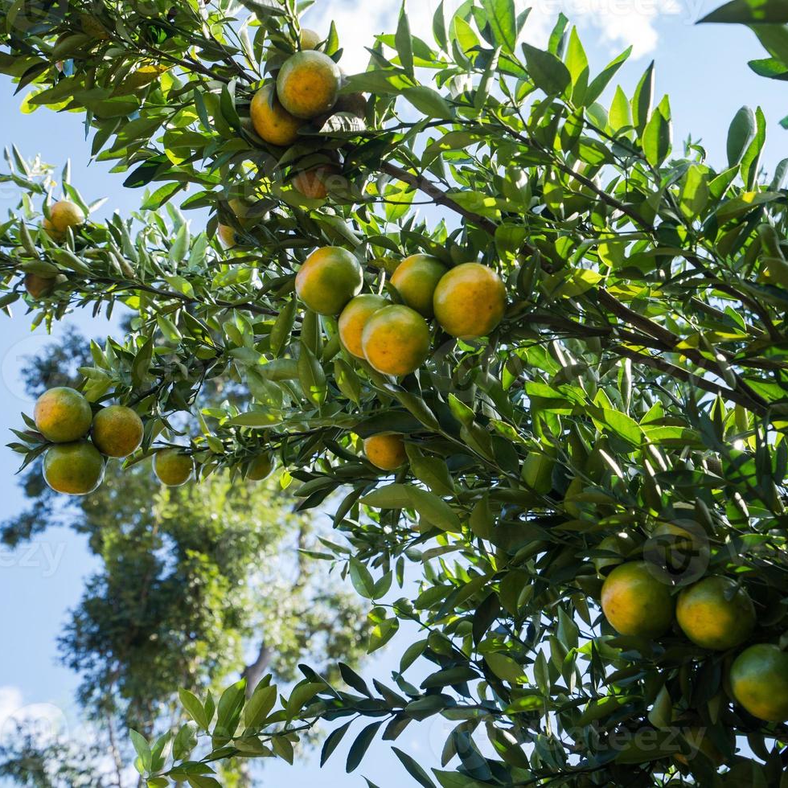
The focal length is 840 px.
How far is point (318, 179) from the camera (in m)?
1.014
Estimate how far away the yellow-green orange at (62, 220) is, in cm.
172.7
